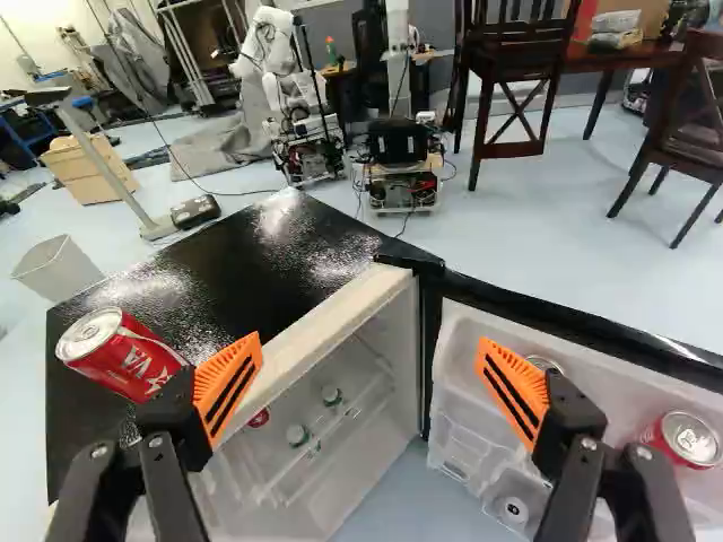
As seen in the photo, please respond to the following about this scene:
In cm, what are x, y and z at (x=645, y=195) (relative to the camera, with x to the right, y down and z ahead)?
(171.9, -54.0, 166.8)

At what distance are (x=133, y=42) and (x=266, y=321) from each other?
8.565 m

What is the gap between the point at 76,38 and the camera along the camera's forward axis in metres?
5.211

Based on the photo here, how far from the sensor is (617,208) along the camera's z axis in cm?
152.4

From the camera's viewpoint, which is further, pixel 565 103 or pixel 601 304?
pixel 565 103

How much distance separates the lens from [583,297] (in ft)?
4.045

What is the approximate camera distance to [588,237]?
1.490 meters

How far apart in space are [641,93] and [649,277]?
2.524m

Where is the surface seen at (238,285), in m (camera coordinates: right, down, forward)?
(-0.195, 0.005, 0.395)

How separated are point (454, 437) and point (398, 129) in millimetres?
1429

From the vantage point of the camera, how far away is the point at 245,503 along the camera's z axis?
1.584 feet

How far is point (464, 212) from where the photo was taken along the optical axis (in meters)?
1.806

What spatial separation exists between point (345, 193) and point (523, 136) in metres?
1.710

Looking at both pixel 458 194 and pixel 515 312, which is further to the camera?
pixel 458 194

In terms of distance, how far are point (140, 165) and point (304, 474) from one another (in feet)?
14.715

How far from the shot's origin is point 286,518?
0.601 metres

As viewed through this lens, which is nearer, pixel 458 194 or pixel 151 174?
pixel 458 194

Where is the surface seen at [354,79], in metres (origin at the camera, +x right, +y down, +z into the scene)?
(-0.163, -1.790, 2.385)

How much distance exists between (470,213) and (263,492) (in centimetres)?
175.3

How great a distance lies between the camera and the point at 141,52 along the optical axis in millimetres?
5486

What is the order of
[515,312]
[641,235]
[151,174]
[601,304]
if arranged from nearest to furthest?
1. [515,312]
2. [601,304]
3. [641,235]
4. [151,174]

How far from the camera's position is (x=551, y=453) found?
0.109 metres

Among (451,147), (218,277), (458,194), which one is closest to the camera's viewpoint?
(218,277)
